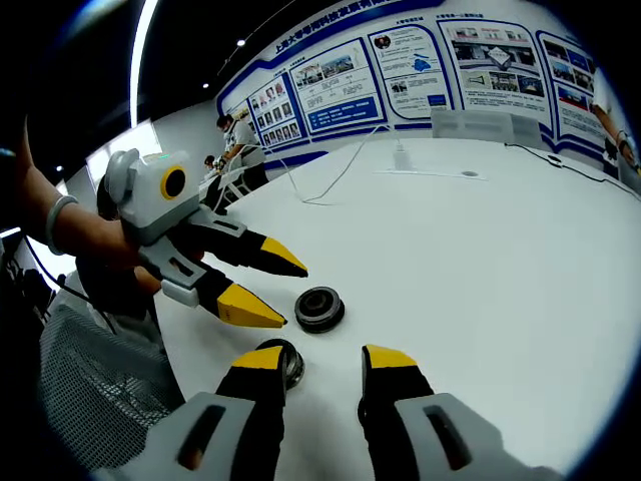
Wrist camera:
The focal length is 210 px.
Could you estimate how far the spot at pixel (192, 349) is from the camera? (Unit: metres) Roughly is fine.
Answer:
Close to 0.18 metres.
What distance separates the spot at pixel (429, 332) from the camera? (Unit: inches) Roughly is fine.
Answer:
Looks like 6 inches.
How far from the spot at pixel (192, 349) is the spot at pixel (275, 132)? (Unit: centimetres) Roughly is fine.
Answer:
Roughly 342 centimetres.
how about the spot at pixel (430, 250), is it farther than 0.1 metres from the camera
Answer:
Yep
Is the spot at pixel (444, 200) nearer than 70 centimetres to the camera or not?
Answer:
Yep
